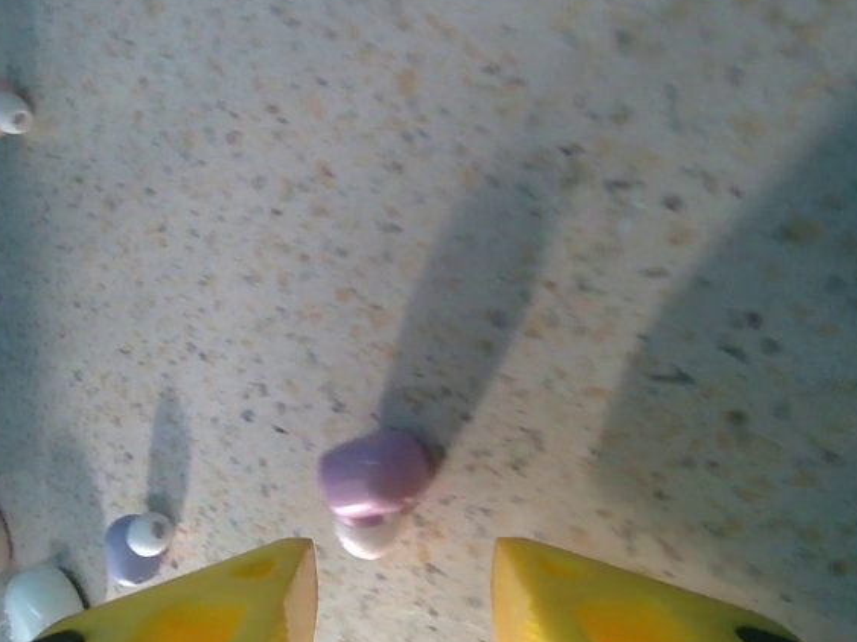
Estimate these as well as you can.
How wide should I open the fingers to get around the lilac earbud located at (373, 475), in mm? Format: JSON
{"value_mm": 19}
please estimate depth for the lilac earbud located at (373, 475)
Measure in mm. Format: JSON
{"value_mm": 102}
